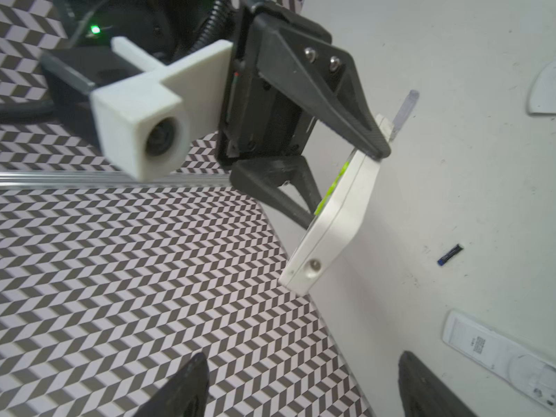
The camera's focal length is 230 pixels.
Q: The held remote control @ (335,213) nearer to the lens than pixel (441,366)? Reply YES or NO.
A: YES.
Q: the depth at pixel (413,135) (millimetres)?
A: Roughly 384mm.
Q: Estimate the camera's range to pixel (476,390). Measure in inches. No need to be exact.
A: Roughly 12in.
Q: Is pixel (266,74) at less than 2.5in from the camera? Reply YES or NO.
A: NO.
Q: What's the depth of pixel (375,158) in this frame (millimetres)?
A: Roughly 126mm.
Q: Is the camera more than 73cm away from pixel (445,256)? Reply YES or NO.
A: NO.
